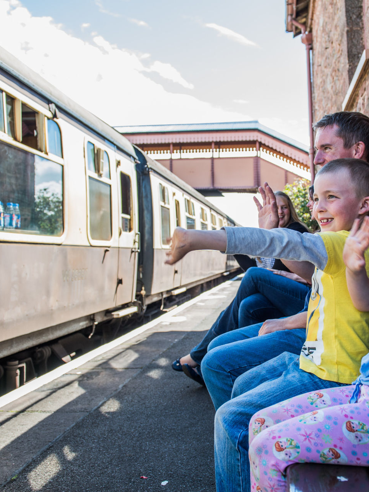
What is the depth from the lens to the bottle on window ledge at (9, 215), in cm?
349.2
